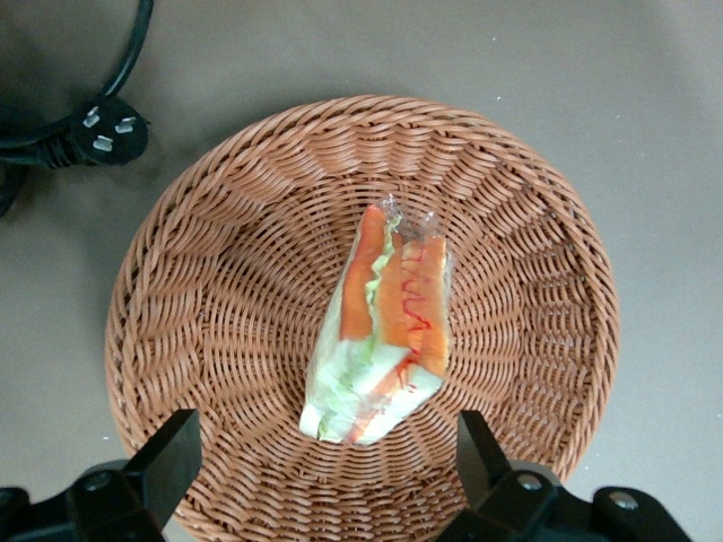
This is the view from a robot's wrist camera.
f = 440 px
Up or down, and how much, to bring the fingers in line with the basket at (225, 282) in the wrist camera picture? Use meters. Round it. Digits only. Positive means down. -0.03
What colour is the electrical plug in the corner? Black
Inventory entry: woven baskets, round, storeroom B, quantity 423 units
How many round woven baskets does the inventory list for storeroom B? 423 units
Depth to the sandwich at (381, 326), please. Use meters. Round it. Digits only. 0.17
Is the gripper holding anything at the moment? No, its jaws are open with nothing held between them.
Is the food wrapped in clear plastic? Yes, it is.
